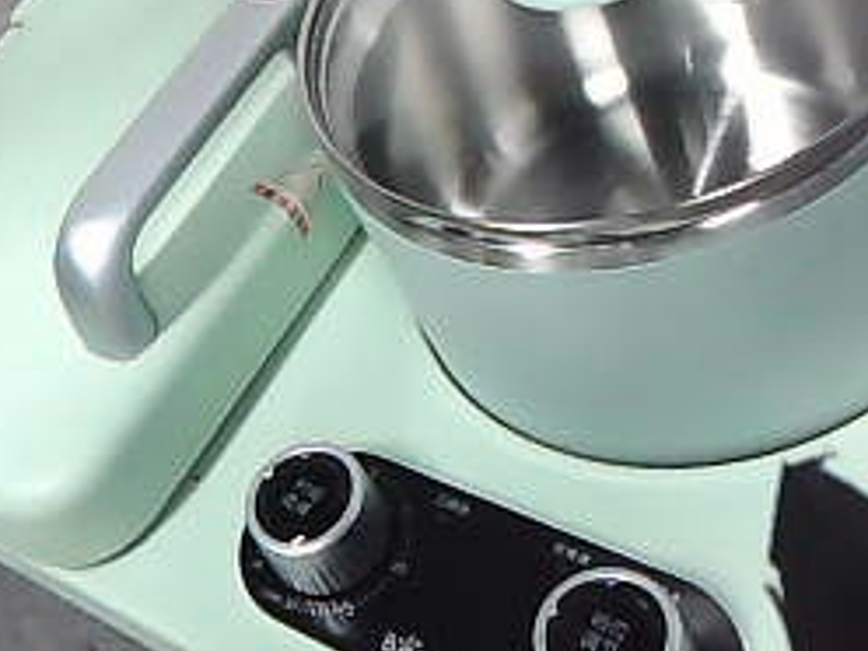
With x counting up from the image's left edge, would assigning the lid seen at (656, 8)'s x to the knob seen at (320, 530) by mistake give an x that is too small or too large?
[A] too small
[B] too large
B
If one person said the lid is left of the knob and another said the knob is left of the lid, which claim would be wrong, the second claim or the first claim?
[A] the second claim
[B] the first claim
B
